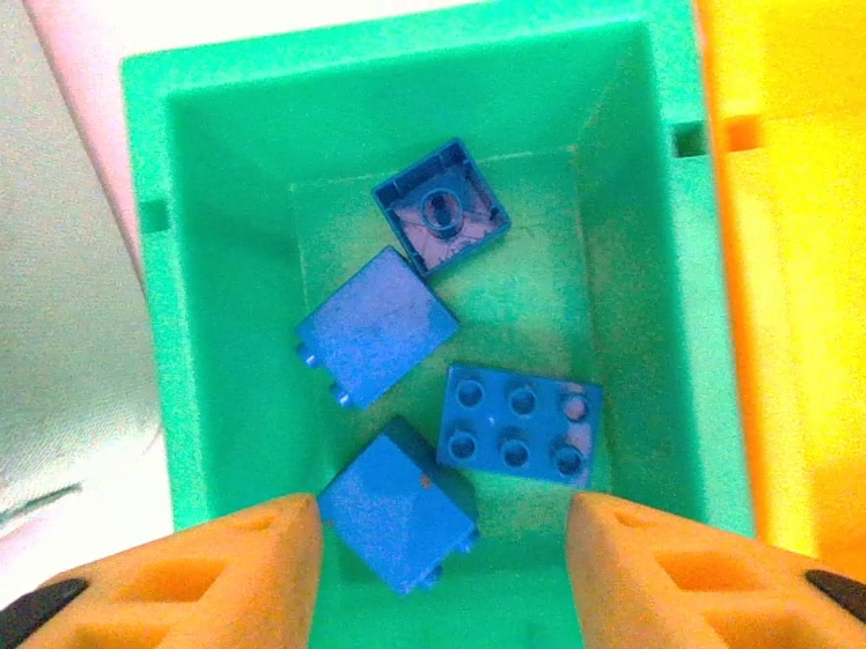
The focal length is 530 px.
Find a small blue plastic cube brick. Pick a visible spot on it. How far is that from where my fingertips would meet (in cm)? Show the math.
Where the fingertips would meet: pixel (442, 521), depth ≈ 9.4 cm
Small blue plastic cube brick: pixel (398, 507), depth ≈ 15.3 cm
Forward = object depth − fingertip depth = 15.3 − 9.4 = 5.9 cm
Right of the fingertips ≈ -1.2 cm
Down from the fingertips ≈ 1.8 cm
Distance = √(forward² + right² + down²) = √(5.9² + (-1.2)² + 1.8²) = 6.3 cm
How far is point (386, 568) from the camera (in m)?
0.154
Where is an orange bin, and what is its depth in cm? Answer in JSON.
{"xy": [782, 60], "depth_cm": 12.9}
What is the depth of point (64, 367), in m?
0.145
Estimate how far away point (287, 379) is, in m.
0.162
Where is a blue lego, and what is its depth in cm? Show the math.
Location: (383, 321)
Opposite edges: (327, 368), (425, 285)
Size in the image = √((425 − 327)² + (368 − 285)²) = 128 px
Real size ≈ 3.8 cm
Distance from the camera = focal length × real size ÷ size in the image = 530 × 3.8 ÷ 128 = 15.7 cm
